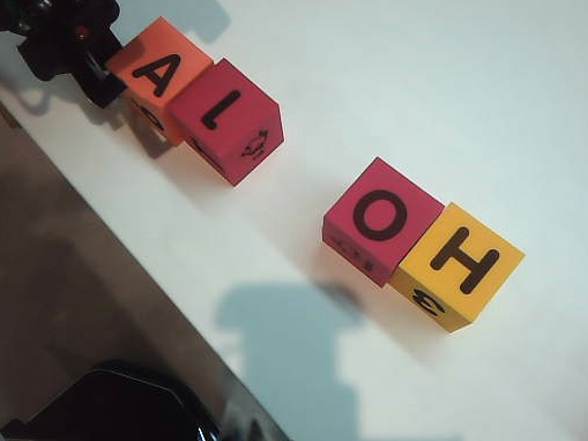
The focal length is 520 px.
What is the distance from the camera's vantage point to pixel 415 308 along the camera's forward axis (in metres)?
0.334

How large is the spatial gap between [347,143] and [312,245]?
0.260 feet

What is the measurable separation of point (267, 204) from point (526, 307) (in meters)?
0.180

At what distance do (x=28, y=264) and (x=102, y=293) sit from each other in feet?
0.581

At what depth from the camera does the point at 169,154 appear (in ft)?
1.237

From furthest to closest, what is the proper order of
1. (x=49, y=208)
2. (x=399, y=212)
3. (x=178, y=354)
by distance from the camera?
(x=49, y=208)
(x=178, y=354)
(x=399, y=212)

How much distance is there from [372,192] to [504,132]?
130 mm

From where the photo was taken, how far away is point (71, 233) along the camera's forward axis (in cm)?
113.2

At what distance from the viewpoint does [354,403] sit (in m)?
0.318

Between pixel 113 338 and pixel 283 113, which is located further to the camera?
pixel 113 338

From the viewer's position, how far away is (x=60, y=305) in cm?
108.7

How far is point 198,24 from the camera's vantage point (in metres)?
0.412

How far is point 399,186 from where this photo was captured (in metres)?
0.307

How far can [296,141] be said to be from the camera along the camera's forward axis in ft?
1.235

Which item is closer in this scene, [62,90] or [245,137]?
[245,137]

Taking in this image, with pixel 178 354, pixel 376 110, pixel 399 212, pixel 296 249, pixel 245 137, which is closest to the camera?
pixel 399 212

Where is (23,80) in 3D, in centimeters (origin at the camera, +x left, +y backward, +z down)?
(20.5, -40.2, -10.6)

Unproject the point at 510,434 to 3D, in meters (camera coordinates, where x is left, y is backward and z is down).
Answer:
(-0.127, -0.309, 0.126)

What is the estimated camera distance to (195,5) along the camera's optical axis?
1.370 feet

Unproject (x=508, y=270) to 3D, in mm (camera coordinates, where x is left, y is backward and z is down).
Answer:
(-118, -288, 28)

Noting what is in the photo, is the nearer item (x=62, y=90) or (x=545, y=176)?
(x=545, y=176)

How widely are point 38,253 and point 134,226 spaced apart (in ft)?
2.891

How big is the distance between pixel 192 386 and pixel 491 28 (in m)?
0.860
